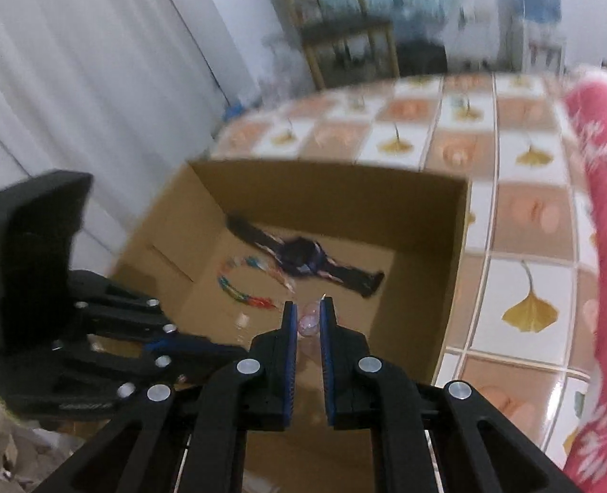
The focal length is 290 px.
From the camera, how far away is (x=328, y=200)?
266 mm

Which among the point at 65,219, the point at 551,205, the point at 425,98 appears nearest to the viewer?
the point at 65,219

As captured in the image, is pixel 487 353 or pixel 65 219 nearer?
pixel 65 219

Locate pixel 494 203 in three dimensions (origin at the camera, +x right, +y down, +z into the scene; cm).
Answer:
(20.5, -4.5, 26.4)

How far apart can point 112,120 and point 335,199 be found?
1283 millimetres

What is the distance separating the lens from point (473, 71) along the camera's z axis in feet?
4.131

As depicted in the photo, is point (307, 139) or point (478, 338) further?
point (307, 139)

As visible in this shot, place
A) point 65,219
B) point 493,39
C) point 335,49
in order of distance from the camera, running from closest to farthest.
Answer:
point 65,219 → point 493,39 → point 335,49

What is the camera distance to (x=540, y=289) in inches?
7.64

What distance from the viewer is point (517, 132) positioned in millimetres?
292

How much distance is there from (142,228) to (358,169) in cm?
22.8

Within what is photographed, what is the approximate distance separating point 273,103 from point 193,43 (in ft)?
2.127

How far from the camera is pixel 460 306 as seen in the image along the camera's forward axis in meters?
0.230

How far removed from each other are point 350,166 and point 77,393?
0.227m

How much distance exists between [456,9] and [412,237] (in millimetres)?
1633

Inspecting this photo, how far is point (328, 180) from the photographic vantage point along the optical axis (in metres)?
0.244

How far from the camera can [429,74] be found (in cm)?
112.3

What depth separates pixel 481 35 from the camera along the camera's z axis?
3.522 ft

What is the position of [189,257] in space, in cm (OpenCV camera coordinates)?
(-14.2, 1.4, 34.5)

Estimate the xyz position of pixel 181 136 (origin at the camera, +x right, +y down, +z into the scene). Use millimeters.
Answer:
(-648, -580, 1384)

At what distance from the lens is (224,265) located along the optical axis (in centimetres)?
34.9

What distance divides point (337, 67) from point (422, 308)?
1763mm

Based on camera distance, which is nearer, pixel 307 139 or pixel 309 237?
pixel 309 237
